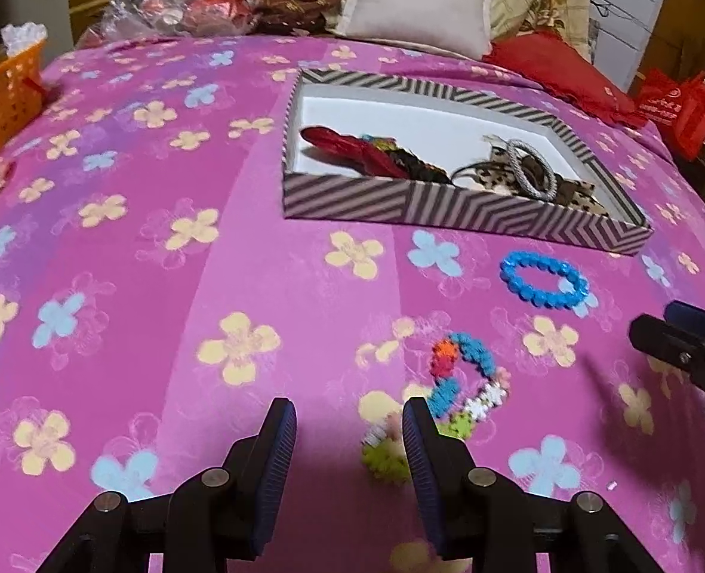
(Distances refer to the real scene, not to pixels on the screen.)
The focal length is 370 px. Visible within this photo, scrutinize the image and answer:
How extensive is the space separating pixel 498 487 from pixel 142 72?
64.8 cm

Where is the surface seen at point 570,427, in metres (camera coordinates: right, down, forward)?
(0.119, 0.074, 0.163)

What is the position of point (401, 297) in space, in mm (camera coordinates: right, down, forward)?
(28, 6, 206)

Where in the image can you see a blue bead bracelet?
(545, 279)

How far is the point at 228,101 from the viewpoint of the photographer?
13.94 inches

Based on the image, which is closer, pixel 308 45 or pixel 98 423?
pixel 98 423

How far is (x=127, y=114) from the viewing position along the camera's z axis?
1.022 feet

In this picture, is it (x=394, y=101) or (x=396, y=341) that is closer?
(x=396, y=341)

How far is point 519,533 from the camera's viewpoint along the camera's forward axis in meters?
0.054

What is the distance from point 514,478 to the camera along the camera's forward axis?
0.472 feet

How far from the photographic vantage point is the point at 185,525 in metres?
0.057

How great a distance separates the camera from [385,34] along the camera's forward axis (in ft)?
2.472

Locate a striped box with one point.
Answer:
(446, 212)

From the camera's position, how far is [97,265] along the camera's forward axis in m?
0.194

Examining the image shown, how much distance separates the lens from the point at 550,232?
0.253 metres

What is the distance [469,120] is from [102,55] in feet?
2.308

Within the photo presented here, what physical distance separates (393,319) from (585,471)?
0.450 ft

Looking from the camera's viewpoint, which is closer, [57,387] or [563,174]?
[57,387]

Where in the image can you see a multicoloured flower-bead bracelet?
(461,385)

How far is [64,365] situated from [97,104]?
0.409 meters
